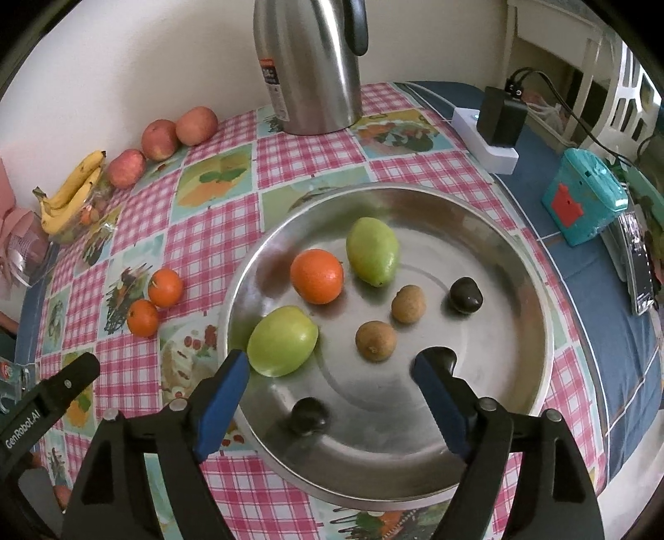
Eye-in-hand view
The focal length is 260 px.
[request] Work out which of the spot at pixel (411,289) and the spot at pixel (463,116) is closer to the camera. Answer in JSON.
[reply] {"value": "spot at pixel (411,289)"}
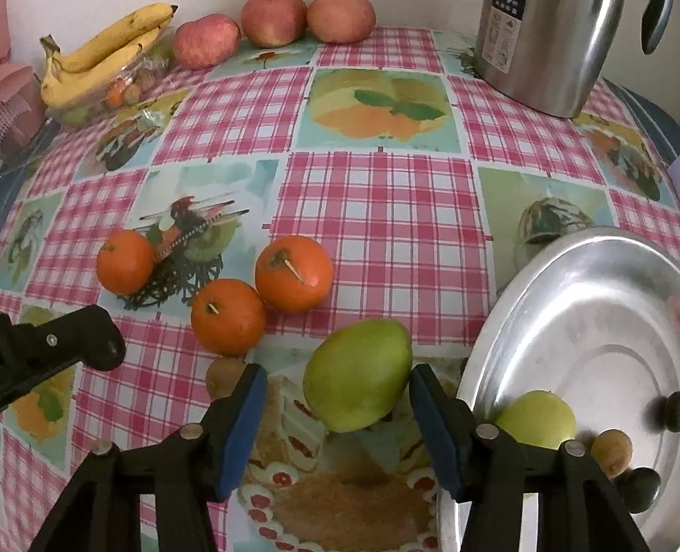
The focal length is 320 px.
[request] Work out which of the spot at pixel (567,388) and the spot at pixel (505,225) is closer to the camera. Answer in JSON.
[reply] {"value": "spot at pixel (567,388)"}
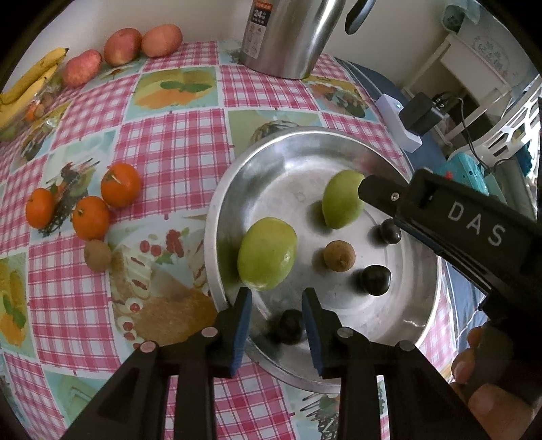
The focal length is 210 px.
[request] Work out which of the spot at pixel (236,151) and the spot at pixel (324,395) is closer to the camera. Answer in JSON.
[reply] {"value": "spot at pixel (324,395)"}
